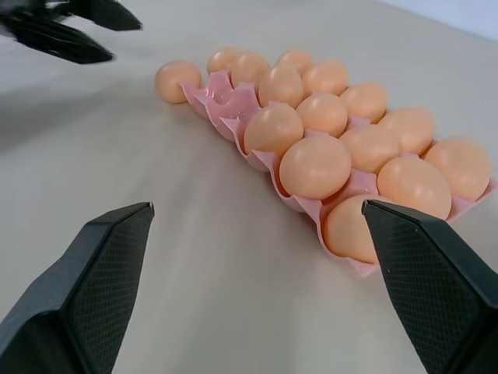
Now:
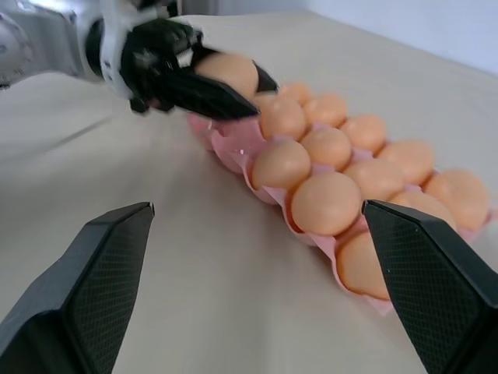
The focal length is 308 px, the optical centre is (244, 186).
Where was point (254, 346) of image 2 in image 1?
[236, 305]
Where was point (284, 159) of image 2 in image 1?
[276, 124]
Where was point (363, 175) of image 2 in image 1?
[357, 141]
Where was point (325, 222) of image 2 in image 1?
[313, 186]
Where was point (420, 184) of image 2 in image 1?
[418, 153]
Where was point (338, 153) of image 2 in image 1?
[333, 120]
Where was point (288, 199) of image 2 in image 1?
[277, 163]
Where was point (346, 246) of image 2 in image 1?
[333, 211]
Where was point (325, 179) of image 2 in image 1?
[315, 142]
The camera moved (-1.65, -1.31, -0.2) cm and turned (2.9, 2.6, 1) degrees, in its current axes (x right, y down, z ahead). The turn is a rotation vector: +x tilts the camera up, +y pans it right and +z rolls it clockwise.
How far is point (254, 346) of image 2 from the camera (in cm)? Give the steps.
Match in image 1: (236, 305)
Lens distortion: small
Corrected for the turn = (236, 305) rotated by (-2.9, -2.6, -1) degrees = (224, 324)
Shift in x = 224 − 254 = -30 px
Pixels from centre = 224 − 244 = -20 px
Depth = (focal length × move right − pixels from centre × move ahead) ÷ shift = (308 × (-1.65) − (-20) × (-0.2)) ÷ (-30) = (-508.2 − 4) ÷ (-30) = -512.2 ÷ (-30) = 17.1 cm
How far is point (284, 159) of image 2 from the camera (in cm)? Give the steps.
Match in image 1: (276, 124)
Lens distortion: small
Corrected for the turn = (276, 124) rotated by (-2.9, -2.6, -1) degrees = (261, 140)
Shift in x = 261 − 284 = -23 px
Pixels from centre = 261 − 244 = 17 px
Depth = (focal length × move right − pixels from centre × move ahead) ÷ shift = (308 × (-1.65) − 17 × (-0.2)) ÷ (-23) = (-508.2 − (-3.4)) ÷ (-23) = -504.8 ÷ (-23) = 21.9 cm
